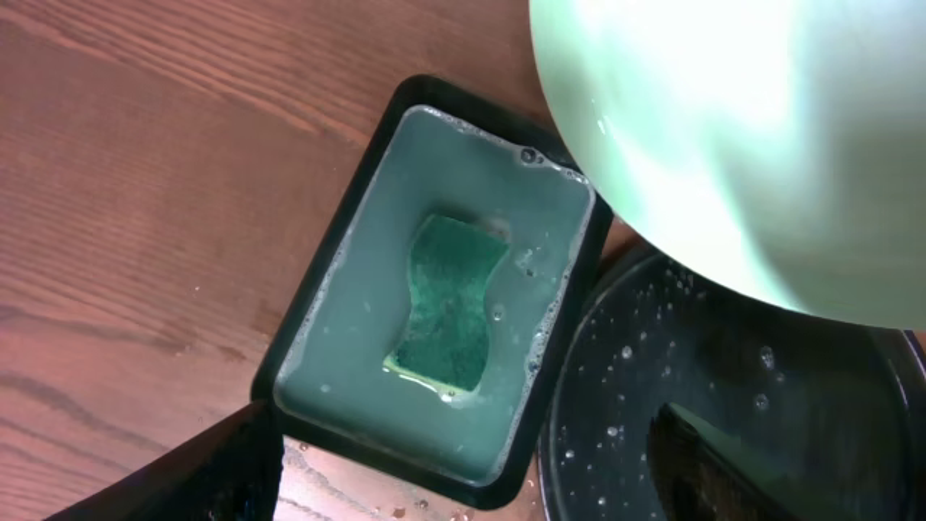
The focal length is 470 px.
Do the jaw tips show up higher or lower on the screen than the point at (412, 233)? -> Lower.
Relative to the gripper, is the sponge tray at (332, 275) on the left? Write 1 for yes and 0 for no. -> 1
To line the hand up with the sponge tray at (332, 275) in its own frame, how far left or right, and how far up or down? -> Left by 0.100 m, down by 0.091 m.
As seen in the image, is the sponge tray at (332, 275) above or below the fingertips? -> Above.
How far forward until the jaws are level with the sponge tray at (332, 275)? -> 0.237 m.
